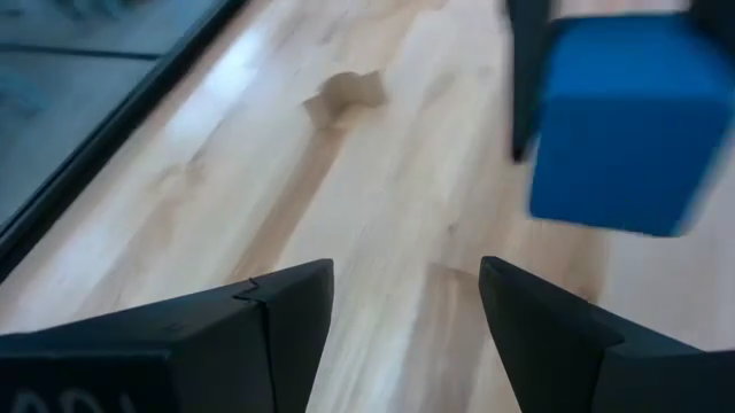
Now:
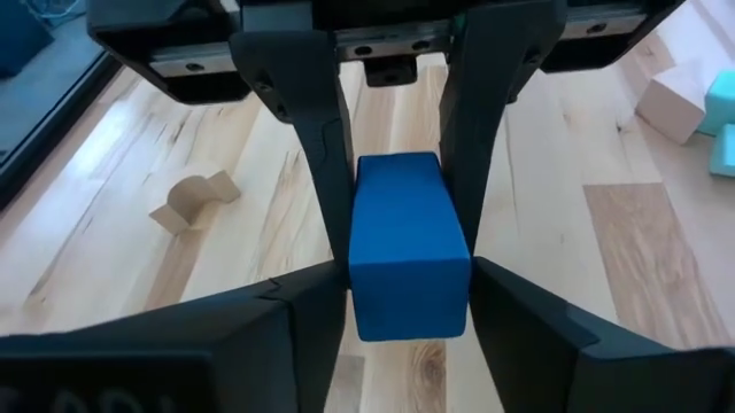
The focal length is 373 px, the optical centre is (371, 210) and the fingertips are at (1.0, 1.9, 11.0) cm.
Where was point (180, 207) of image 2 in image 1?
[329, 101]
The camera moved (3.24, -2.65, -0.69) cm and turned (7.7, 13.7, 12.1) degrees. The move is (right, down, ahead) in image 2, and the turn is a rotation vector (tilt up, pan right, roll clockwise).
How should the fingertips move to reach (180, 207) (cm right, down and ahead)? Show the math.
Match in image 1: (329, 101)
Lens distortion: small
Corrected for the turn = (329, 101) rotated by (-7.7, -13.7, -12.1) degrees = (219, 169)
Disparity in x = 219 - 180 = 39 px
Pixels from centre = 219 - 371 = -152 px
Depth = (focal length × move right - pixels from centre × move ahead) / disparity = (373 × 3.24 - (-152) × (-0.69)) / 39 = (1208.52 - 104.88) / 39 = 1103.64 / 39 = 28.3 cm
Right of the camera = (x - centre x) × depth / focal length = (180 - 371) × 28.3 / 373 = -14.5 cm
Down from the camera = (y - centre y) × depth / focal length = (207 - 210) × 28.3 / 373 = -0.2 cm
Offset = (right, down, depth) - fingertips = (-14.5, -0.2, 28.3) - (1.0, 1.9, 11.0) = (-15.5, -2.1, 17.3) cm
Would closing now pinch that exact spot? no
